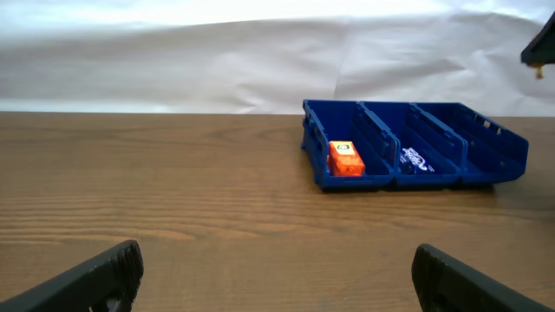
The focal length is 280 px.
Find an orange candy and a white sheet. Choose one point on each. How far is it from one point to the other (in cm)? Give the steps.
Orange candy: at (344, 159), depth ≈ 39.5 cm
White sheet: at (217, 60), depth ≈ 55.6 cm
Offset across the image ≈ 28.7 cm
Depth offset = 55.6 - 39.5 = 16.1 cm
Straight-line distance = √(offset across the image² + depth offset²) = √(28.7² + 16.1²) = 32.9 cm
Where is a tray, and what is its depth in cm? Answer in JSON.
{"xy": [494, 156], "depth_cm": 43.3}
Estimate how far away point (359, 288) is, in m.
0.28
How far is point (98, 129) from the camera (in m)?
0.53
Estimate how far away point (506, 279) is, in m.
0.29
